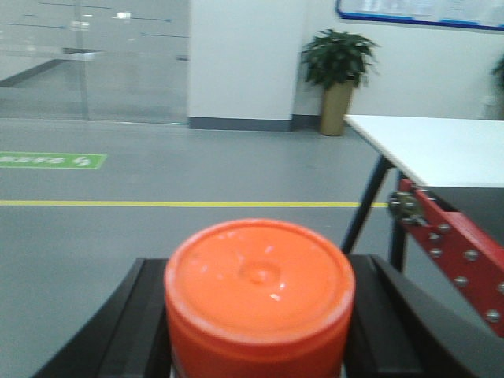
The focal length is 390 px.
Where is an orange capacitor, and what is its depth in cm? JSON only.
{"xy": [261, 276], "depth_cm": 8.9}
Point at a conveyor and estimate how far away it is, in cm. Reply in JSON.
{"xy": [461, 247], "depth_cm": 66.7}
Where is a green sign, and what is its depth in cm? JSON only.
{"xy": [51, 160], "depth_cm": 270.2}
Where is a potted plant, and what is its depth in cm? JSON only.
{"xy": [337, 68], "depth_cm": 356.2}
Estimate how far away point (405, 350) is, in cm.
8.0
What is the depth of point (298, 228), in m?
0.103
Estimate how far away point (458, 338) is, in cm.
7.5
